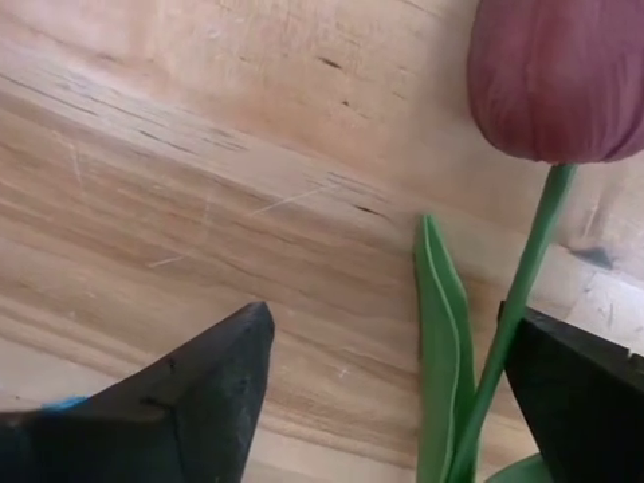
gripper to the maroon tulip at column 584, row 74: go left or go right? right
